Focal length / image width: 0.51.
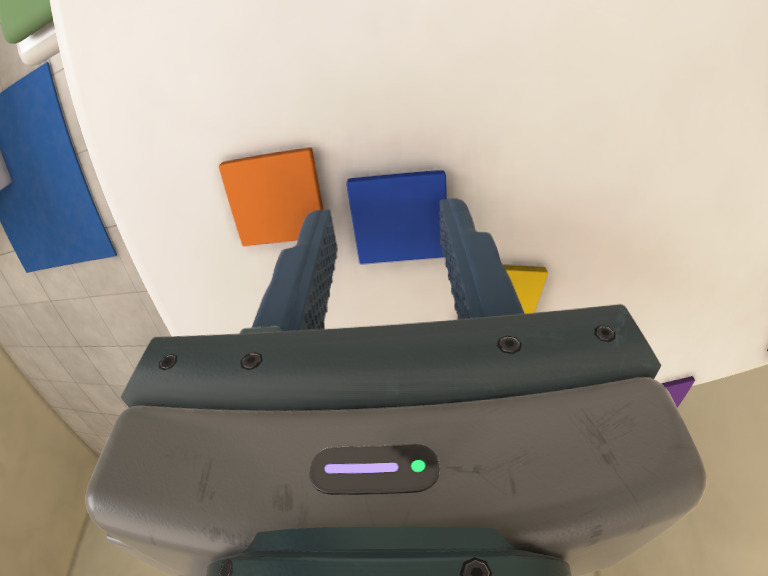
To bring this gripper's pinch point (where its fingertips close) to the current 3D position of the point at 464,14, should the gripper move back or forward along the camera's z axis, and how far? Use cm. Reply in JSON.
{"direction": "back", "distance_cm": 3.5}

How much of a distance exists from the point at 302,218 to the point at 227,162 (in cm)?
4.4

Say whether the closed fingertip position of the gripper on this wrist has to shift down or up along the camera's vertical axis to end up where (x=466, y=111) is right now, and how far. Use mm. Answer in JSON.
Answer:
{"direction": "up", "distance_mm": 48}

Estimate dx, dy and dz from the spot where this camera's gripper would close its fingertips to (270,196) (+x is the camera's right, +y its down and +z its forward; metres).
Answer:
(-0.053, -0.015, 0.008)

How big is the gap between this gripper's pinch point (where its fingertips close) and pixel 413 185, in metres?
0.023

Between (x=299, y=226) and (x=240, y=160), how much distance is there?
0.137 feet

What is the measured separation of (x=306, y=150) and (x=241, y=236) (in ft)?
0.182

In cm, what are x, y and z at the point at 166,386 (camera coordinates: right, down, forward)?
(-4.4, 2.0, 7.0)

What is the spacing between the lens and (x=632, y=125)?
150 mm

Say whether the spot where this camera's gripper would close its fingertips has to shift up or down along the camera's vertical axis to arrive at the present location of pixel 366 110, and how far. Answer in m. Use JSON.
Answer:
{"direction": "up", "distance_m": 0.048}

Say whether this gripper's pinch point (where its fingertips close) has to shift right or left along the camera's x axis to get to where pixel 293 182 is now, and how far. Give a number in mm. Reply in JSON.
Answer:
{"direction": "left", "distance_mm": 41}

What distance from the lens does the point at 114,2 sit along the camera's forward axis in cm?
11.2

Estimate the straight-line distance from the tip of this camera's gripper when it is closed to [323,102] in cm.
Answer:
5.9

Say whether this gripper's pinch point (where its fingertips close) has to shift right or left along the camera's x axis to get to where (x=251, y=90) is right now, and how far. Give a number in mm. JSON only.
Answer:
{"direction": "left", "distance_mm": 58}

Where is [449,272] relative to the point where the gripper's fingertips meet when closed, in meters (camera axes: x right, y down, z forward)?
(0.023, 0.021, -0.019)

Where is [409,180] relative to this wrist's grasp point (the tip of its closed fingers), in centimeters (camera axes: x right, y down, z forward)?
(1.0, -2.0, 0.4)

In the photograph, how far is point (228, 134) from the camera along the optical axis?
0.515 ft

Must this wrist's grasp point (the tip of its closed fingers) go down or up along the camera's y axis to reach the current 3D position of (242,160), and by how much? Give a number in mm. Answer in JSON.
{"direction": "up", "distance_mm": 30}

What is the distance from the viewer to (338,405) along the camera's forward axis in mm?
65

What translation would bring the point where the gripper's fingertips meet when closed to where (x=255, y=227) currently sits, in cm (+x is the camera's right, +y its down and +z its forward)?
(-6.3, -0.3, 1.8)
